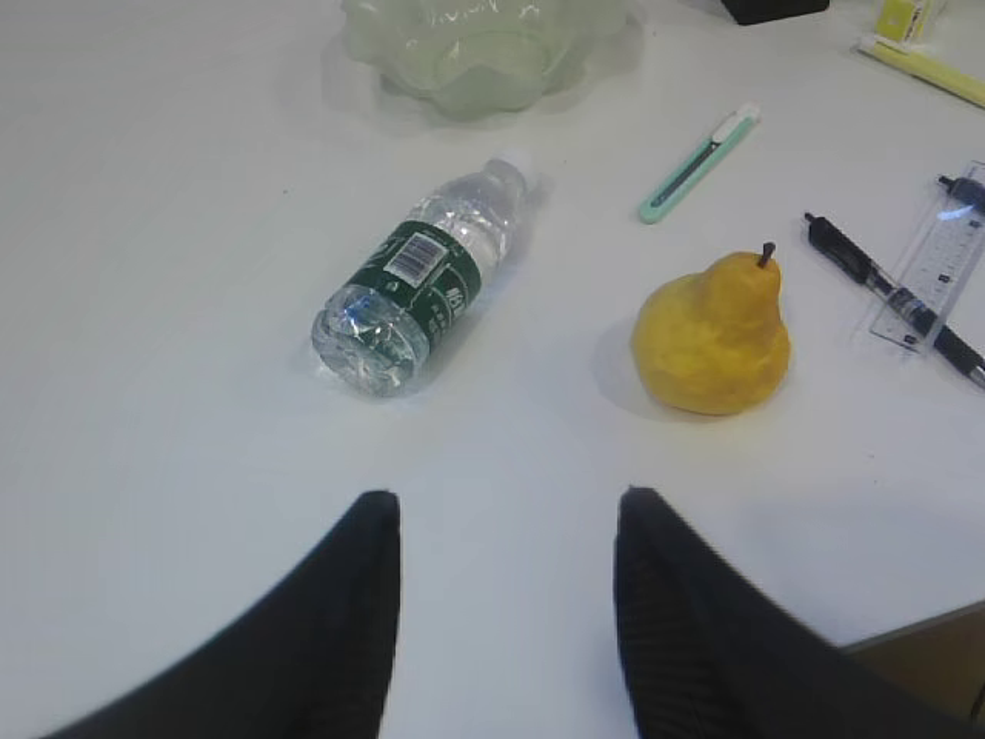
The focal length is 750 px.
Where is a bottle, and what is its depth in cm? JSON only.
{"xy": [377, 330], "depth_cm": 38.1}
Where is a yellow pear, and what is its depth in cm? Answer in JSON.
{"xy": [710, 334], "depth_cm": 34.7}
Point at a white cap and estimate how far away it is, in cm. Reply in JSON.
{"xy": [517, 157], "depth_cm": 46.4}
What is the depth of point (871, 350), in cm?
40.3
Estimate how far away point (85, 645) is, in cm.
35.1
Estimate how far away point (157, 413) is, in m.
0.43
